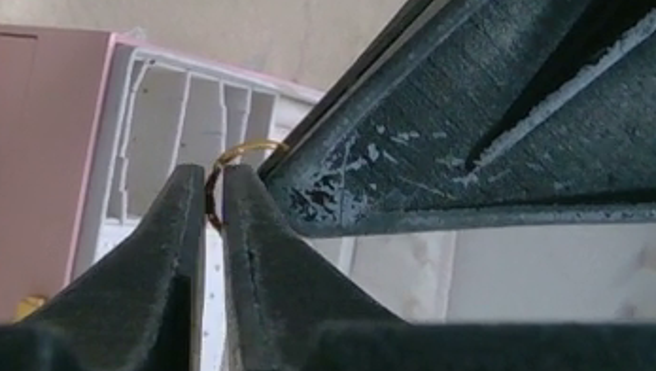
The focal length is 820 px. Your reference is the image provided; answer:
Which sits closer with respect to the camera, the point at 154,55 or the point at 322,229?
the point at 322,229

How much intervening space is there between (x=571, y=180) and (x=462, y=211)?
19 mm

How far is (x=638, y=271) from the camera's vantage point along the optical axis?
1.276ft

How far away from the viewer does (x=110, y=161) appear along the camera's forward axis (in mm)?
275

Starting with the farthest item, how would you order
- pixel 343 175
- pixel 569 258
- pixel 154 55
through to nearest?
pixel 569 258, pixel 154 55, pixel 343 175

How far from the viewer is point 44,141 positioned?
0.288 meters

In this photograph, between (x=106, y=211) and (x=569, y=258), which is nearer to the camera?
(x=106, y=211)

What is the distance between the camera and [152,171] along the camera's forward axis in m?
0.312

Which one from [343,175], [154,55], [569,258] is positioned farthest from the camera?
[569,258]

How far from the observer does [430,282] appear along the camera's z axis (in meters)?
0.419

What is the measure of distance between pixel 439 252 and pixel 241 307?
339 mm

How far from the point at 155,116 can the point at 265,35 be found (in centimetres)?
17.5

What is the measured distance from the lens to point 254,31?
464mm

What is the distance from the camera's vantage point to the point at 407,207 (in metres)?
0.146

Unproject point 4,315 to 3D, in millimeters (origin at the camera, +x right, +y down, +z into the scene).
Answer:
(-117, 47, 290)

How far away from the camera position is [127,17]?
382mm

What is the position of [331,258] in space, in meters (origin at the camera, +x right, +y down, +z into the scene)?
(0.000, 0.035, 0.421)

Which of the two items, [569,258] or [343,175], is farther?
[569,258]

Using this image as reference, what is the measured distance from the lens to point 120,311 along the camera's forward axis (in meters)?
0.080

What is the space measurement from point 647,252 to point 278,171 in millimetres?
286

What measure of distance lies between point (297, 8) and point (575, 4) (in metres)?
0.370

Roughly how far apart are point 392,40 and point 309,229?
0.119 ft

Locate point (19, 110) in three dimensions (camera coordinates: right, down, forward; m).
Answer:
(-0.116, -0.028, 0.297)
